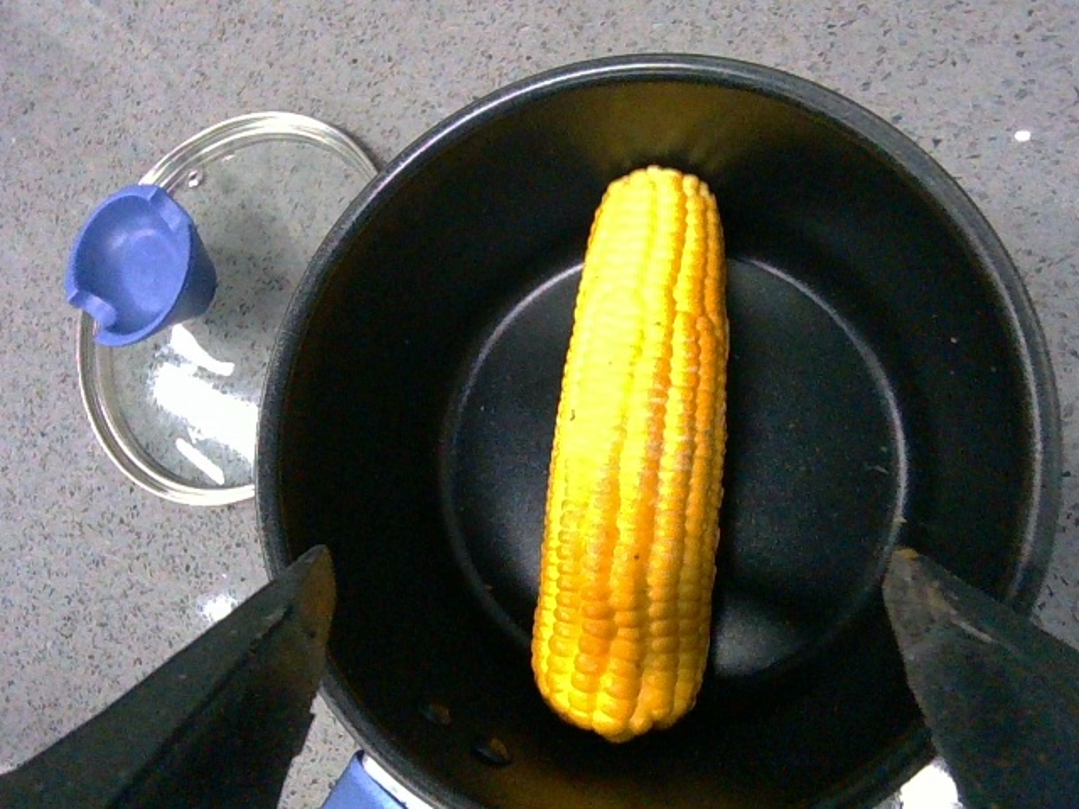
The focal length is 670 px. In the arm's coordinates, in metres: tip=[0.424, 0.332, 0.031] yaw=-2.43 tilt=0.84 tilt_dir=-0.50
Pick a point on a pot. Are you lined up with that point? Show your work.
Pot: at (894, 420)
Spot straight below the gripper: (679, 572)
Offset right in the picture ≈ 0.058 m
Offset up in the picture ≈ 0.045 m
Picture right, in the arm's axes = (cos(yaw), sin(yaw)) = (cos(-2.43), sin(-2.43)) = (-0.757, -0.653)
Picture up, in the arm's axes = (-sin(yaw), cos(yaw)) = (0.653, -0.757)
Move = offset right * picture right + offset up * picture up = 0.058 * (-0.757, -0.653) + 0.045 * (0.653, -0.757) = (-0.015, -0.072) m
Goal = tip + move = (0.424, 0.332) + (-0.015, -0.072) = (0.409, 0.260) m
Distance to move = sqrt((-0.015)^2 + (-0.072)^2) = 0.074 m
Lined up (within 0.02 m)? 0.074 >= 0.02, so no
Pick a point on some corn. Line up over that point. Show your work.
Corn: at (634, 489)
Spot straight below the gripper: (679, 572)
Offset right in the picture ≈ -0.009 m
Offset up in the picture ≈ 0.021 m
Picture right, in the arm's axes = (cos(yaw), sin(yaw)) = (cos(-2.43), sin(-2.43)) = (-0.757, -0.653)
Picture up, in the arm's axes = (-sin(yaw), cos(yaw)) = (0.653, -0.757)
Move = offset right * picture right + offset up * picture up = -0.009 * (-0.757, -0.653) + 0.021 * (0.653, -0.757) = (0.021, -0.010) m
Goal = tip + move = (0.424, 0.332) + (0.021, -0.010) = (0.445, 0.322) m
Distance to move = sqrt(0.021^2 + (-0.010)^2) = 0.023 m
Lined up before moving (within 0.02 m)? 0.023 >= 0.02, so no
